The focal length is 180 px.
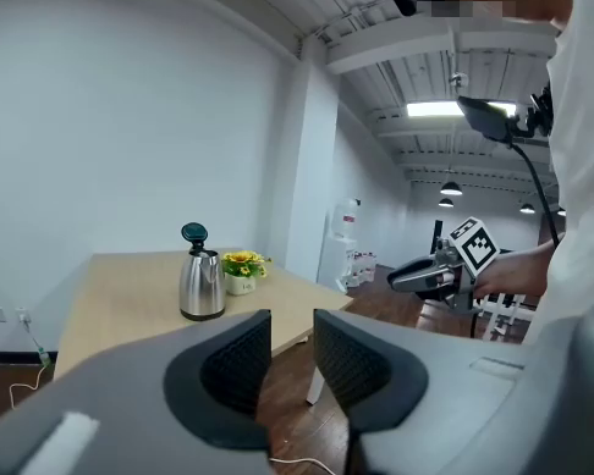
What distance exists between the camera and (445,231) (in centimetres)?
425.8

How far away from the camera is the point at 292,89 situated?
1.473m

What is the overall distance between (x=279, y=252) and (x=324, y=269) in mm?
776

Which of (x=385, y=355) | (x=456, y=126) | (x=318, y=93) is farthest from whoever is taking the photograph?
(x=456, y=126)

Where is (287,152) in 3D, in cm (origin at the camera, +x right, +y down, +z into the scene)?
(-8.1, -76.3, 153.4)

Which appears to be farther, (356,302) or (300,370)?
(356,302)

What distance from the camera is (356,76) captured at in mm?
1905

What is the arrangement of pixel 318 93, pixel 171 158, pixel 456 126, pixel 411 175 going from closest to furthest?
1. pixel 171 158
2. pixel 318 93
3. pixel 456 126
4. pixel 411 175

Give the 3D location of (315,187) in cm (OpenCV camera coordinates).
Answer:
(18.2, -47.6, 170.1)

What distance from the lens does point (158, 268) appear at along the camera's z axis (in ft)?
2.645

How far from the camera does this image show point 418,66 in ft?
4.698

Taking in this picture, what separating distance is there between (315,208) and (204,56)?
62.16 inches

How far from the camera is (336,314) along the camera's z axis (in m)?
0.106

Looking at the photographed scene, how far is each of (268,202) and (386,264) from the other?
4295mm

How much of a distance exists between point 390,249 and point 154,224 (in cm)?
517.4

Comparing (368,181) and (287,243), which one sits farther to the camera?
(368,181)

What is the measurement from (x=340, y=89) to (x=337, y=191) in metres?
1.403

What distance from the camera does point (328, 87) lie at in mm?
1555

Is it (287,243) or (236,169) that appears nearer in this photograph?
(236,169)

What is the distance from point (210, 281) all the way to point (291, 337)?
11.75 inches

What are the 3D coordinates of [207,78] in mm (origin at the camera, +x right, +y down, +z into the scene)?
(-637, -1110, 946)

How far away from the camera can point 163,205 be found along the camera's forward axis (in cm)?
100.1

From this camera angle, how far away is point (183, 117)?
0.939 meters
